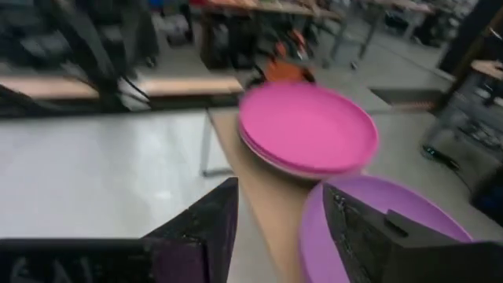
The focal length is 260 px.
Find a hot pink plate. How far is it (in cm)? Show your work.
Position in the image: (308, 129)
Opposite edges: (240, 128), (376, 128)
Size in the image = 376 − 240 = 136 px
Actual size ≈ 18.7 cm
Depth = focal length × actual size / size in the image = 260 × 18.7 / 136 = 35.8 cm
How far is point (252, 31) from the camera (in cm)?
271.3
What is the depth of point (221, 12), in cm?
263.2
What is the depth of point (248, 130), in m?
0.321
